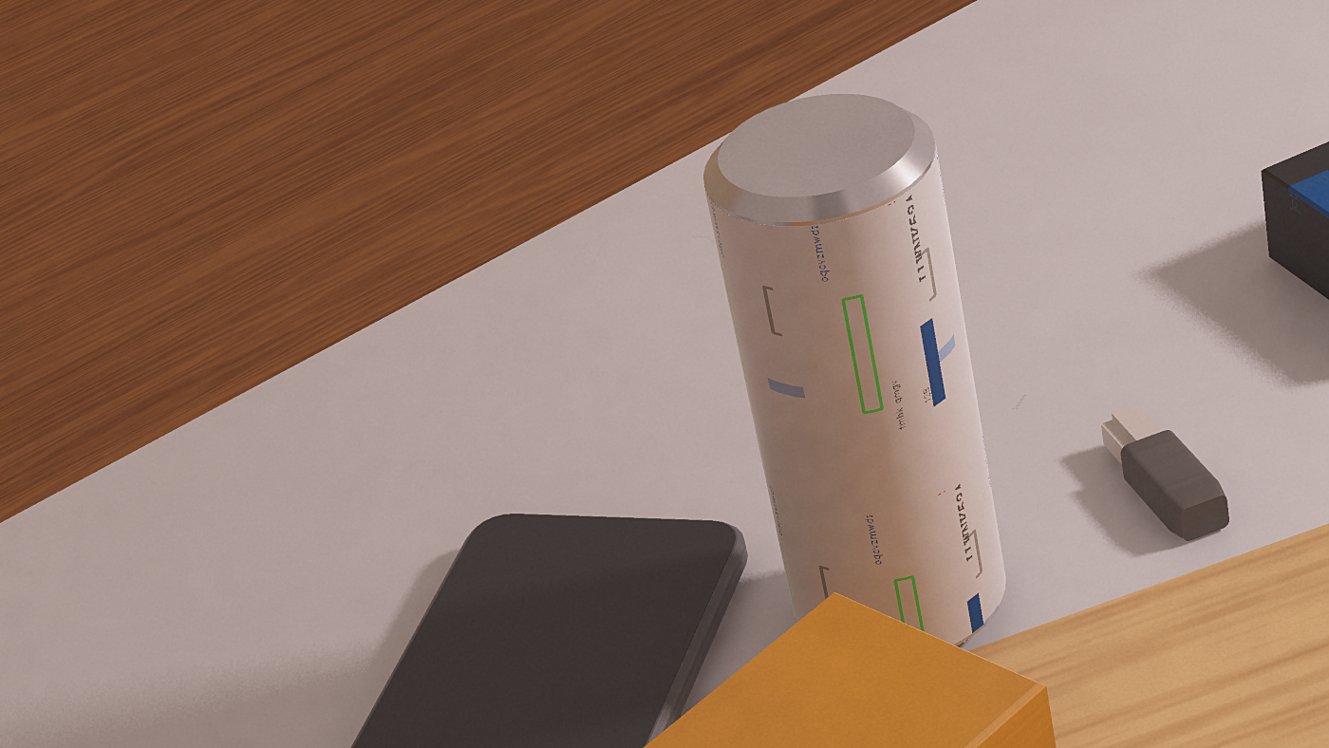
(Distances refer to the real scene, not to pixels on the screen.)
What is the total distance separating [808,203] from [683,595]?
0.138 metres

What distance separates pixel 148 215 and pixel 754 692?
6.995 feet

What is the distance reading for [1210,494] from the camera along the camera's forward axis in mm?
774

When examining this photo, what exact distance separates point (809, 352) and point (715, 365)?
0.181 metres

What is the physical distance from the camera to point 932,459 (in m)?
0.724

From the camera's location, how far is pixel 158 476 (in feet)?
2.924

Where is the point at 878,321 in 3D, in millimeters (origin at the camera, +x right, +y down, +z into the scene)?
(48, -12, 699)

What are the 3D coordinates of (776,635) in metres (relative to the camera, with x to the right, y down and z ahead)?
(0.028, 0.065, 0.778)

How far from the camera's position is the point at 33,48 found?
121.09 inches

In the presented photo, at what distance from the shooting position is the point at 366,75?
9.487ft

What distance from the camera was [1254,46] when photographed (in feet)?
3.205

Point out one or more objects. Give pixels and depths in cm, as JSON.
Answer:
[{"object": "can", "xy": [858, 361], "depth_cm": 70.3}]

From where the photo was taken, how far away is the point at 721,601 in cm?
78.2

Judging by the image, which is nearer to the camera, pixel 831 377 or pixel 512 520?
pixel 831 377

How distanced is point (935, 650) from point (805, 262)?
90 mm

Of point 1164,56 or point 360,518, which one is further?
point 1164,56

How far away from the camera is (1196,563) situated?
770 mm
